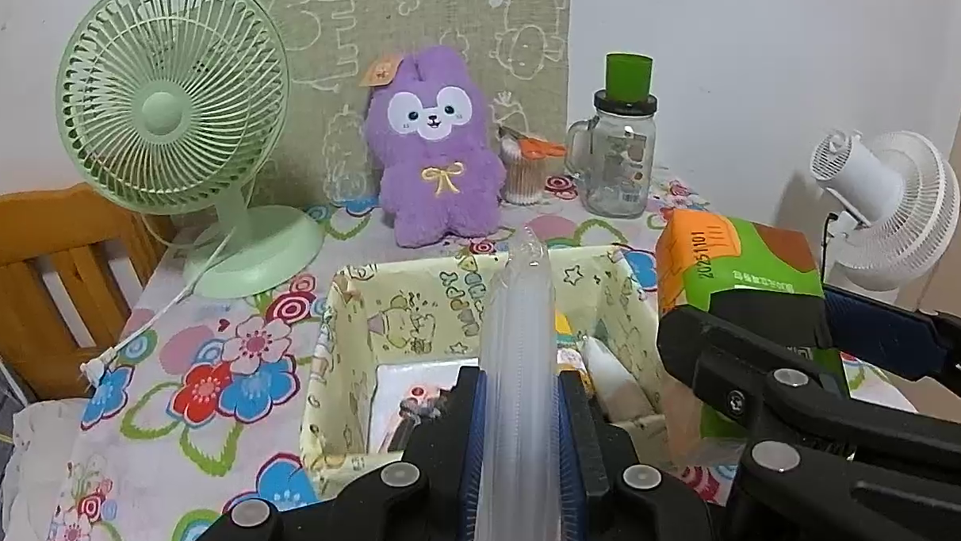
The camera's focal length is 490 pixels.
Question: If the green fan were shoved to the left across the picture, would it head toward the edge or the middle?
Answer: The edge.

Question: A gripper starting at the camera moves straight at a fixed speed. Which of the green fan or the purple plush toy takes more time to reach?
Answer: The purple plush toy.

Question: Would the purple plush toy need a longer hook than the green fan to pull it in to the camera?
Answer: Yes.

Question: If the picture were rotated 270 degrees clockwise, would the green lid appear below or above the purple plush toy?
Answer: Above.

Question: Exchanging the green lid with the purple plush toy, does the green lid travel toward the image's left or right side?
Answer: Left.

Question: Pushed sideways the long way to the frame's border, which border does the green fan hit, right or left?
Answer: Right.

